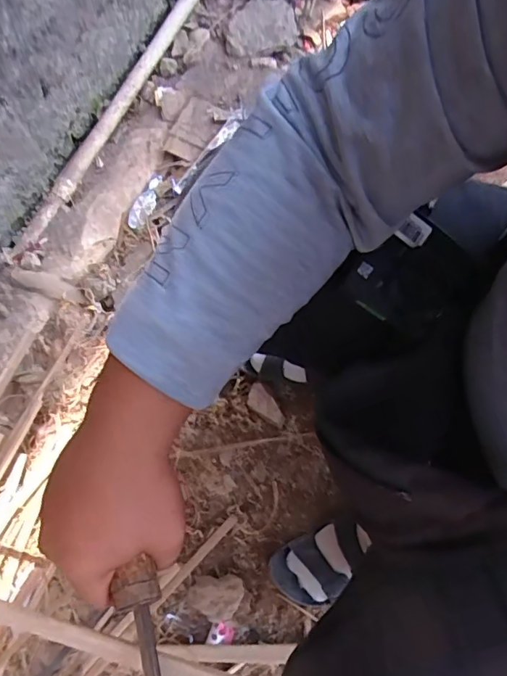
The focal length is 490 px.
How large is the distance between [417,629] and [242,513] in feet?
1.329

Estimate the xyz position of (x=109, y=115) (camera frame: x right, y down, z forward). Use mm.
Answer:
(-230, -355, 871)

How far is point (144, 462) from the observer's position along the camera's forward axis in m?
0.307

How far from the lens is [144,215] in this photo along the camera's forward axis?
85.7 centimetres

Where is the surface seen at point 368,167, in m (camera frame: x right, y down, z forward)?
(0.067, -0.096, 0.289)

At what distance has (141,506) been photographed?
1.011 ft

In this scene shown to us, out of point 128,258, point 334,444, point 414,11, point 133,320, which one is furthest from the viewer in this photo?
point 128,258

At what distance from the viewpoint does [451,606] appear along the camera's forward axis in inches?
13.17

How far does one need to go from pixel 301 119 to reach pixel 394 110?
0.186 feet

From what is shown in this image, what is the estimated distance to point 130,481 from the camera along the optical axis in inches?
12.04

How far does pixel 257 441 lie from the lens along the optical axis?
749mm

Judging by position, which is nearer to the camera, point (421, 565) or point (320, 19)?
point (421, 565)

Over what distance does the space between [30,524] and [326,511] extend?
43.8 cm

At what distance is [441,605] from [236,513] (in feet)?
1.360

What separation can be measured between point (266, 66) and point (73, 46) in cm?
31.9

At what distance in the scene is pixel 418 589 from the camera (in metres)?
0.350

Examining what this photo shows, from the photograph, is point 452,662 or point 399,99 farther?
point 452,662

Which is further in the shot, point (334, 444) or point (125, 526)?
point (334, 444)

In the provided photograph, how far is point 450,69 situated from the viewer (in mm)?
247

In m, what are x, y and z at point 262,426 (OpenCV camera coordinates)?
(0.016, 0.142, 0.760)

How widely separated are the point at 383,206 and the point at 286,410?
0.484 metres

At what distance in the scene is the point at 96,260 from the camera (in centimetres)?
84.0

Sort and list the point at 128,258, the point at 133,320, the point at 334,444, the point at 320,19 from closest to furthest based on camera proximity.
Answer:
the point at 133,320 < the point at 334,444 < the point at 128,258 < the point at 320,19
